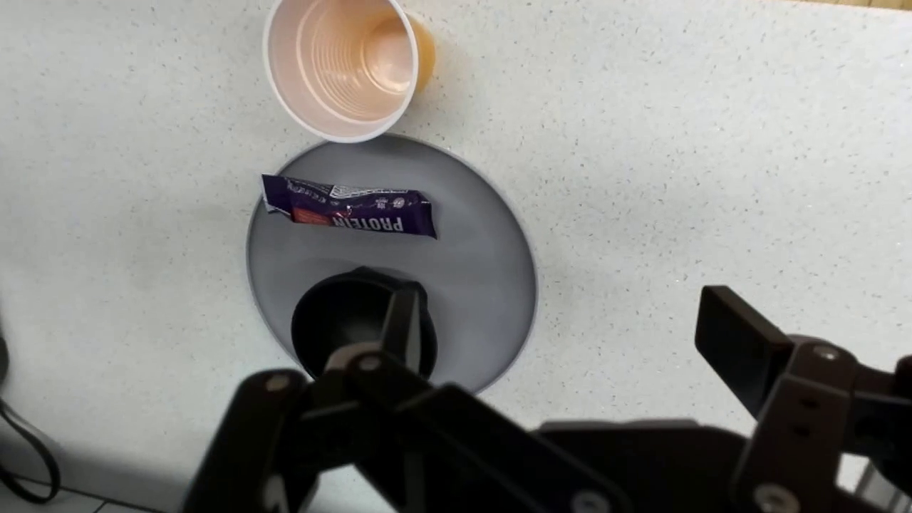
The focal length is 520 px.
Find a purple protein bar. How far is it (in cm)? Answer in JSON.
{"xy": [390, 211], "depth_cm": 41.7}
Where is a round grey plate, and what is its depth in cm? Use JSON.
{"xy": [473, 268], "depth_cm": 45.2}
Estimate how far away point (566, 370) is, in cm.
47.5
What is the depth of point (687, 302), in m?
0.431
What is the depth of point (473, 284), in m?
0.458
